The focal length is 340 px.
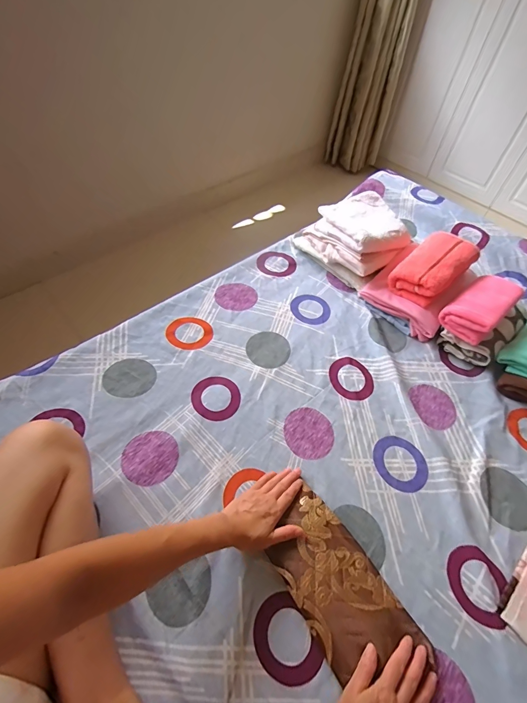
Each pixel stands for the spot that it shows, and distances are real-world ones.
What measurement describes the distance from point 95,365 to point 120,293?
112.1 centimetres

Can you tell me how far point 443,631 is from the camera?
17.92 inches

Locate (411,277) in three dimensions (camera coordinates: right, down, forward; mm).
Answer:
(307, -154, 704)

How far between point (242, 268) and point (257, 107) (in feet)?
4.023

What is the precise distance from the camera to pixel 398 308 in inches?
29.00

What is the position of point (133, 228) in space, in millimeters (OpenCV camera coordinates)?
(-574, -543, 1496)

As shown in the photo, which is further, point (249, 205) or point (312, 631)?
point (249, 205)

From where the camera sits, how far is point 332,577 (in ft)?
1.523

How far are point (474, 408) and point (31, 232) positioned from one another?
1.325 metres

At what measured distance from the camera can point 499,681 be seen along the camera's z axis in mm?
426

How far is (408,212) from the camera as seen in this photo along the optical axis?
0.994 meters

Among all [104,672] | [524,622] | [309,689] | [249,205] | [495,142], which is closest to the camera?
[104,672]

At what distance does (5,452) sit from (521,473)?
79.2cm

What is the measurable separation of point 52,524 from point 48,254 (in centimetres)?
111.4

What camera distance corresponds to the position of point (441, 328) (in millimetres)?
730

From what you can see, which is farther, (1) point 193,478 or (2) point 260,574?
(1) point 193,478

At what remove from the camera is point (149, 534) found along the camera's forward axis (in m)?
0.373

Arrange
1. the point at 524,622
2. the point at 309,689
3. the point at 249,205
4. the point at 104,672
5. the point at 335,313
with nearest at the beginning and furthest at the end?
1. the point at 104,672
2. the point at 309,689
3. the point at 524,622
4. the point at 335,313
5. the point at 249,205

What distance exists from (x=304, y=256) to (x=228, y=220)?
3.523ft

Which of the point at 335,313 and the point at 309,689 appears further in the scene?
the point at 335,313

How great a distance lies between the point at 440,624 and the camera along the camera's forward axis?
1.508ft

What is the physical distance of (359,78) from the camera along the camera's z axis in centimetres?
158.0

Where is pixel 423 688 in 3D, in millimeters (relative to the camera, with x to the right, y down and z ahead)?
(195, 410, 412)
